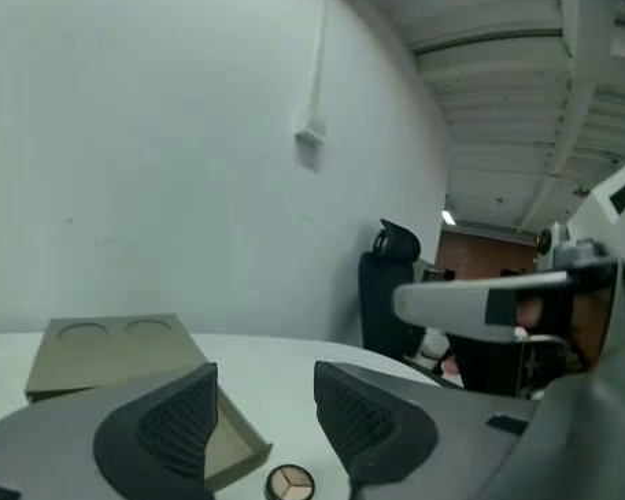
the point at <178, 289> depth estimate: 38.9 cm
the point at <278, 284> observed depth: 59.8 cm
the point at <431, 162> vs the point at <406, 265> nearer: The point at <406, 265>
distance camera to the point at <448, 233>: 434.0 cm
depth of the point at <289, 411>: 26.5 cm
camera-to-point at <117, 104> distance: 24.3 cm
